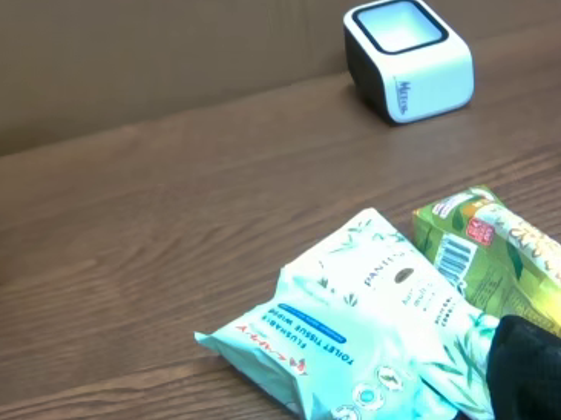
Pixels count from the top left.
Operator: Determine if the packet at (509, 267) is positioned left of the end effector. Answer in JSON.
Robot: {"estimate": false}
Operator: How far would the fingers have to move in a straight line to touch the cream Pantene tube at (365, 262)? Measure in cm. Answer in JSON.
Robot: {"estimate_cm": 21.8}
Operator: how far is the packet at (509, 267) in front of gripper along the direction its pointing
Measure in cm. Answer in JSON.
Robot: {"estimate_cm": 13.6}
